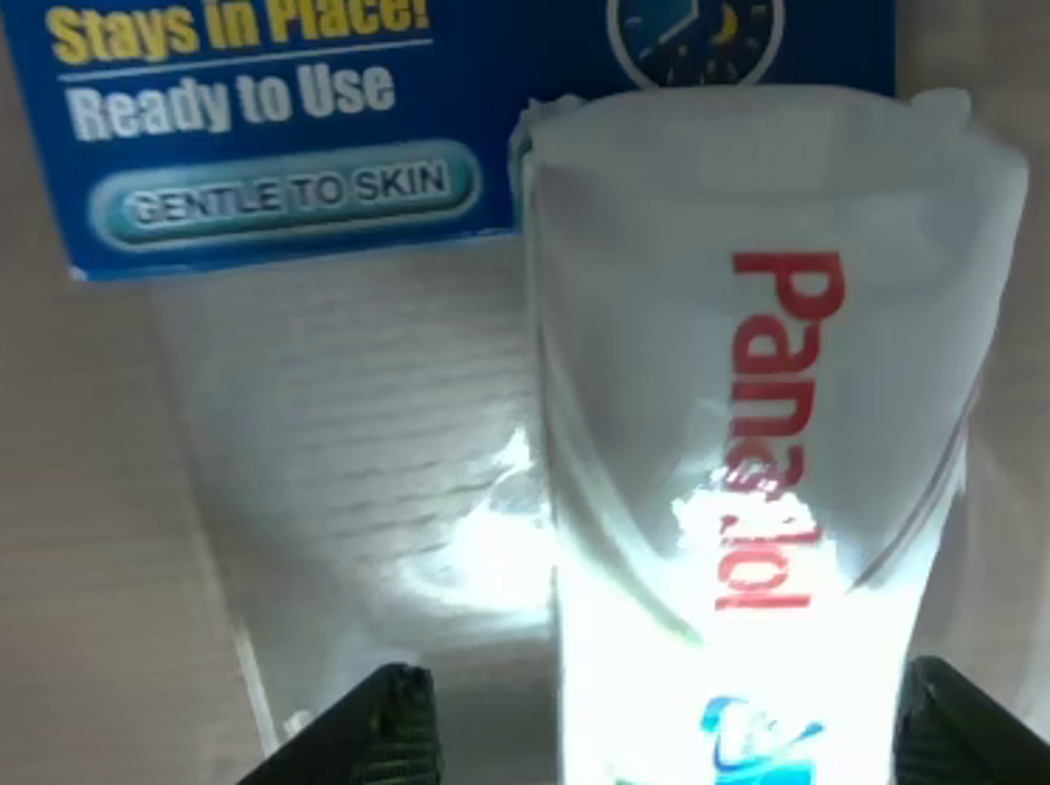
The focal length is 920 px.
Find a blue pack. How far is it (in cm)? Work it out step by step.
Pixel: (294, 35)
Endpoints: (21, 77), (893, 77)
Size in pixels = 893 - 21 = 872 px
Actual size: about 10.1 cm
Depth = focal length * actual size / size in pixels = 920 * 10.1 / 872 = 10.7 cm
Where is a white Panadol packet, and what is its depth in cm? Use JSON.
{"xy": [764, 310], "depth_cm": 8.8}
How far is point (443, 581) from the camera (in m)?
0.159
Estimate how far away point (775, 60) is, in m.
0.108
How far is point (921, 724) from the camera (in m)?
0.086
